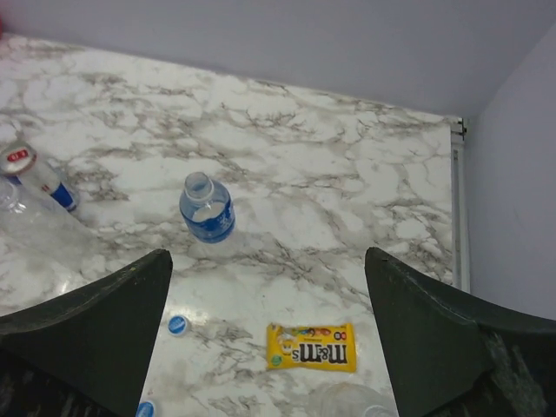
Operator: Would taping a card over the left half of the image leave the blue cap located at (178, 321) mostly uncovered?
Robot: no
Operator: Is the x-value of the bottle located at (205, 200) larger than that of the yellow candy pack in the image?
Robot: no
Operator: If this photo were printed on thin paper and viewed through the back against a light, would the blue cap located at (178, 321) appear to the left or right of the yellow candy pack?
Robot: right
